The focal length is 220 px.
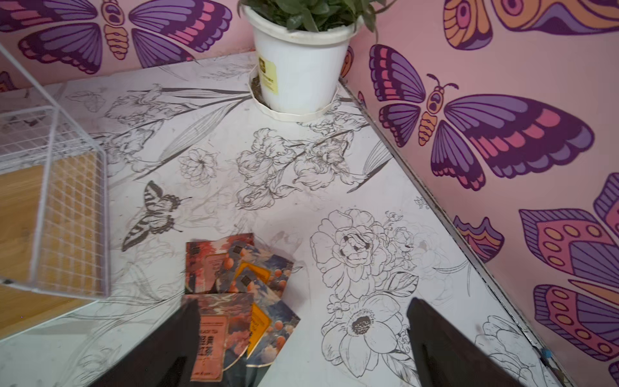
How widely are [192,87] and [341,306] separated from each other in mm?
417

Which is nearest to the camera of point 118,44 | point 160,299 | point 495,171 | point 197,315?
point 197,315

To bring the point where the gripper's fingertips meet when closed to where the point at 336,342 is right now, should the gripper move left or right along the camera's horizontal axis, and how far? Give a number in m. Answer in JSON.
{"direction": "right", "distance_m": 0.034}

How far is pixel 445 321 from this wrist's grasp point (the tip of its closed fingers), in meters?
0.05

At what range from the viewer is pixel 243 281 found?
245 mm

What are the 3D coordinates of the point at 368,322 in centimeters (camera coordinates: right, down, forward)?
(7.3, 13.9, 24.6)

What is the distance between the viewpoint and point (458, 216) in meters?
0.35

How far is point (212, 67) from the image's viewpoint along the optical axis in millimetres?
433

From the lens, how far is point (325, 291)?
10.14 inches

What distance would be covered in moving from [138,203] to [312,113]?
28.3 cm

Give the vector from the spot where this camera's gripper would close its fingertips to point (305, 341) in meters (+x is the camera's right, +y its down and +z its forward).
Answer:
(0.001, 0.100, 0.138)

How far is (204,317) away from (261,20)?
1.031 feet

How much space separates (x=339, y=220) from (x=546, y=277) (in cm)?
26.0

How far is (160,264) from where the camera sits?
0.26 m

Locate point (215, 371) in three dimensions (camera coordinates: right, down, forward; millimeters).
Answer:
(-83, 157, 203)

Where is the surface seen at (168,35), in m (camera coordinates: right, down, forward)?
(-0.262, -0.277, 0.418)

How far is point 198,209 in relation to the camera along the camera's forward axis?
0.954 feet

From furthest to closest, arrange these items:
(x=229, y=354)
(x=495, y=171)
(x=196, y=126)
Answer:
1. (x=196, y=126)
2. (x=495, y=171)
3. (x=229, y=354)

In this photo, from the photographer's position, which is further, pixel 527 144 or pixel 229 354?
pixel 527 144

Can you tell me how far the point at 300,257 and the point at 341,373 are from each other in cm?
11.7

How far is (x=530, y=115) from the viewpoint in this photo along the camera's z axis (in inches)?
9.24

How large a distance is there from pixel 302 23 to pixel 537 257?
0.39 m

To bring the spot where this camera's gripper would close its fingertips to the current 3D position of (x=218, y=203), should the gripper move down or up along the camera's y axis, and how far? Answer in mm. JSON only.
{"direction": "up", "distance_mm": 33}

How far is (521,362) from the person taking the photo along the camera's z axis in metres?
0.24

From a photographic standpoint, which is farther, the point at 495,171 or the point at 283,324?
the point at 495,171

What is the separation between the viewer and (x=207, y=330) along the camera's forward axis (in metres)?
0.22

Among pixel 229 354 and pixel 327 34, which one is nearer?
pixel 229 354
